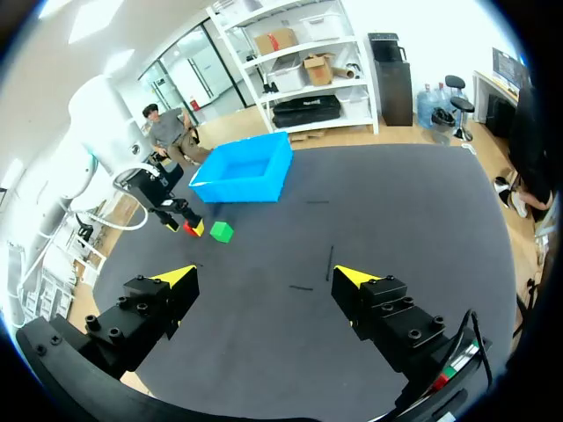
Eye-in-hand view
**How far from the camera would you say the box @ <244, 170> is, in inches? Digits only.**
20.0

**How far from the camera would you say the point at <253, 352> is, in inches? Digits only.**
8.1

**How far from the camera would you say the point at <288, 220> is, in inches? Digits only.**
13.6

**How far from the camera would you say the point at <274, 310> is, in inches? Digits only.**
9.5

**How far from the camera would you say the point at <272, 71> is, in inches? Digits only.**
53.2

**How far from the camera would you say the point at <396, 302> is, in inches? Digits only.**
2.4

